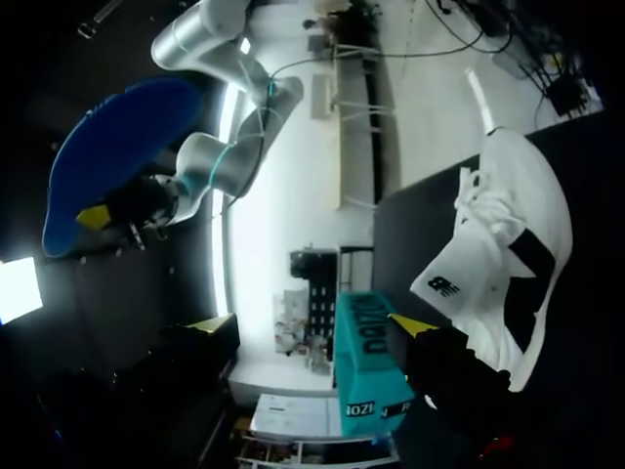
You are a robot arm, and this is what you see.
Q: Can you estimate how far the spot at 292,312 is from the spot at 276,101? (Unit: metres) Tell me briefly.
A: Around 3.01 m, point to point.
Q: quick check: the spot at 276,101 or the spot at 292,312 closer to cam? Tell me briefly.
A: The closer one is the spot at 276,101.
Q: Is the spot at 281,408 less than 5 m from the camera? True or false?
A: True
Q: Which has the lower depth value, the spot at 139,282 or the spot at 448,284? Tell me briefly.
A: The spot at 448,284 is closer to the camera.
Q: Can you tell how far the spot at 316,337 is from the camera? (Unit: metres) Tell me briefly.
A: I'd estimate 3.01 m.
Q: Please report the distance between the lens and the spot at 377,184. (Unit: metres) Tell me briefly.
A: 3.01 m, roughly.
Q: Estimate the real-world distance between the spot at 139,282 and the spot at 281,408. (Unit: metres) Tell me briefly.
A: Around 2.73 m.
